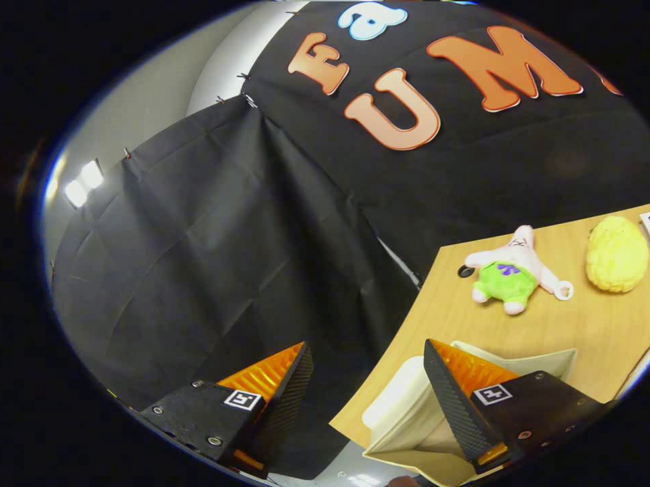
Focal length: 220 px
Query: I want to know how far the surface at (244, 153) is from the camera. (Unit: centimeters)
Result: 83.3
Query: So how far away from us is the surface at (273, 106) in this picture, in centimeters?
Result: 86.6
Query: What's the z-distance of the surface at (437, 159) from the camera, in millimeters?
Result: 603
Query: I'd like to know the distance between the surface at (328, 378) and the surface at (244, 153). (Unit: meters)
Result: 1.134
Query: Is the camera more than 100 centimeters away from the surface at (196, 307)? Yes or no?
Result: No.
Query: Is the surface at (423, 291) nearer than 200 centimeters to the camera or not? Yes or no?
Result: Yes.
